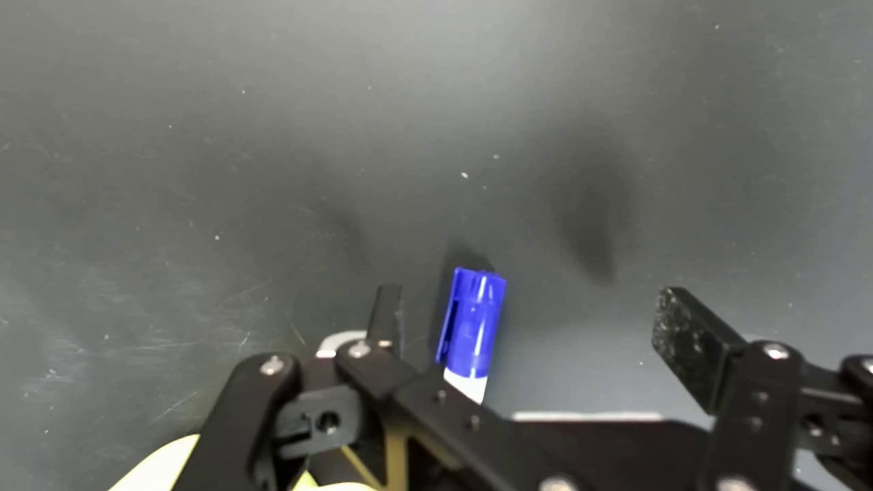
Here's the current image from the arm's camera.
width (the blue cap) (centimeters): 2.0
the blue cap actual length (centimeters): 3.9
